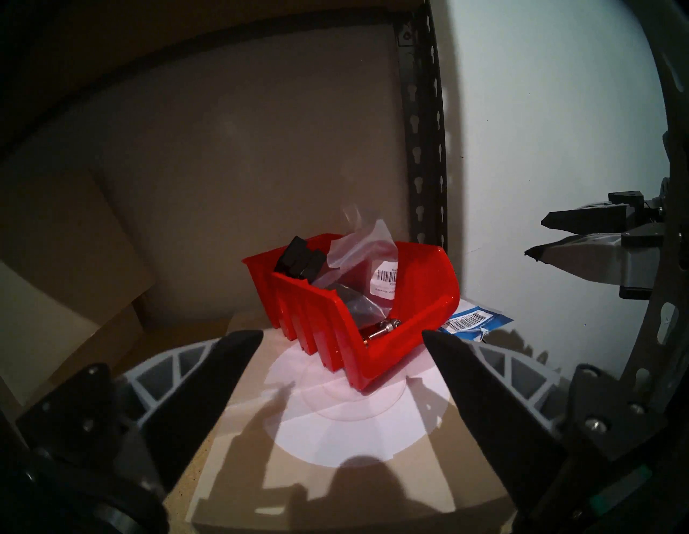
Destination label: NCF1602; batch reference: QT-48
- Is the distance from the camera to the case at pixel 376,354 smaller than the distance from the camera to the surface at 162,94? (Y/N)
- Y
- Please report the distance between the lens and the surface at 111,326. (in inches)
- 11.5 in
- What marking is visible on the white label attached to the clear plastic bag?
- A black barcode
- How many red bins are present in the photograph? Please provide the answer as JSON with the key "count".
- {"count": 1}
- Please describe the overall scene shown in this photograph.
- An open container holding plastic bags and small parts rests on a cardboard surface, with a white circular sheet beneath it. Dark gripper fingers extend in from the lower left and lower right, and a perforated metal post stands against the wall behind.
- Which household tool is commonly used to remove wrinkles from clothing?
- A clothes iron
- Not the pixel distance, the real one: how far is the surface at 134,85 from the surface at 222,457? (in inches)
- 16.5 in
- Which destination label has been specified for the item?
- NCF1602
- 2.5 in: is the surface at 222,457 farther than that from the camera? (Y/N)
- Y
